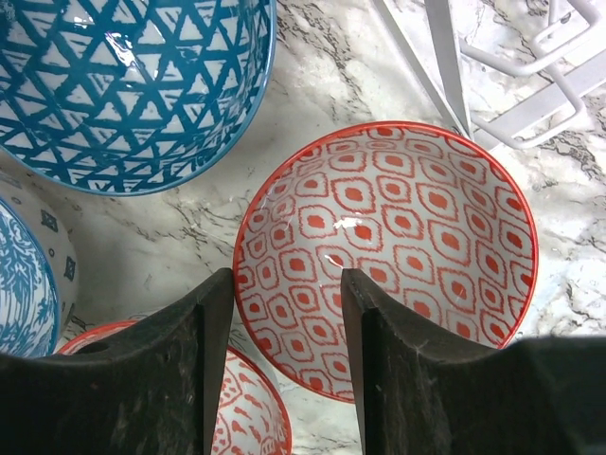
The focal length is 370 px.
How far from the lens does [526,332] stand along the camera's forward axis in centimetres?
21.3

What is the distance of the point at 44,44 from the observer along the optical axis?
0.500 ft

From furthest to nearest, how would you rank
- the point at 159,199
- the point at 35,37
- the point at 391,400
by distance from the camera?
the point at 159,199 → the point at 35,37 → the point at 391,400

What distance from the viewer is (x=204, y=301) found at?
0.11 metres

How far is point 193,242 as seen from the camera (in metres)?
0.20

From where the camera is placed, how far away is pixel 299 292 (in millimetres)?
184

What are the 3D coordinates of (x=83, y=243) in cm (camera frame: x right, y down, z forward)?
(-12.1, 0.8, 20.3)

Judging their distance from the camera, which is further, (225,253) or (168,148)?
(225,253)

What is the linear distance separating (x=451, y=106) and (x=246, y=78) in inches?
3.69

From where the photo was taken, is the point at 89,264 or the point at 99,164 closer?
the point at 99,164

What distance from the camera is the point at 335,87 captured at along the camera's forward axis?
17.8cm

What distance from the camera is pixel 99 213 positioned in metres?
0.20

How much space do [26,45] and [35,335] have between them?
0.446 ft

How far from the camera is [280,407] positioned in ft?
0.54

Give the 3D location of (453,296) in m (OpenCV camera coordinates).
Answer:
(0.070, 0.031, 0.175)

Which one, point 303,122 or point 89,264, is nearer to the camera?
point 303,122

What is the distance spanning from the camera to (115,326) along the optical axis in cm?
15.1

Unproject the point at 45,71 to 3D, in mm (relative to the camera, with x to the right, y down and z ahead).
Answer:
(-108, -65, 153)

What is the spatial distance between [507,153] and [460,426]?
0.17m

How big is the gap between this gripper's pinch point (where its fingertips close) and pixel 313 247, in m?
0.04

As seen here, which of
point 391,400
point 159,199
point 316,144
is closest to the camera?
point 391,400

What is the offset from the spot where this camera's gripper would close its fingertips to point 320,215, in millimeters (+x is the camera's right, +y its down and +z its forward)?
(15, -25, 35)

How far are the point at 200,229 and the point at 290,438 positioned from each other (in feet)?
0.36

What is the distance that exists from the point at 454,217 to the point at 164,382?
0.14 m

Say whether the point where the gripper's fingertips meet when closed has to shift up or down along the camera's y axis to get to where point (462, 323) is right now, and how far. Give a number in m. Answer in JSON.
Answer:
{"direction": "down", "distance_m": 0.025}

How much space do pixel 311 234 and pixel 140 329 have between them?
11.0 centimetres

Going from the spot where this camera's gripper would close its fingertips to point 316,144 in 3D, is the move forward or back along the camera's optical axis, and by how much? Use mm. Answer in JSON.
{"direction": "back", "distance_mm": 20}
